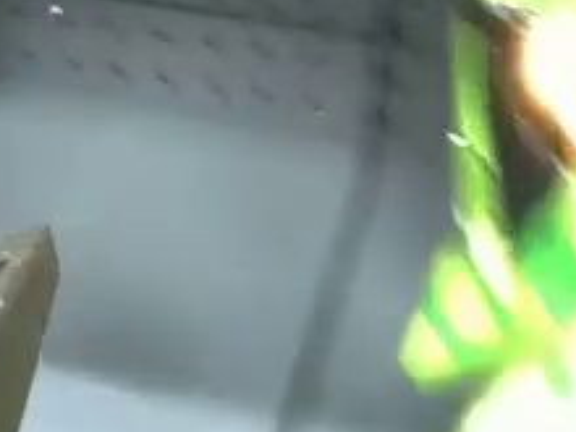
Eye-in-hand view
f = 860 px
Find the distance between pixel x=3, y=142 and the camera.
41.7 cm

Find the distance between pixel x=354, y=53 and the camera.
36.8 cm

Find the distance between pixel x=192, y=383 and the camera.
31.4 cm

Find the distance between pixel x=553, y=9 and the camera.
23.7 cm

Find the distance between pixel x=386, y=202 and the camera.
38.4 cm

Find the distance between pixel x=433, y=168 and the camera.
38.9 cm

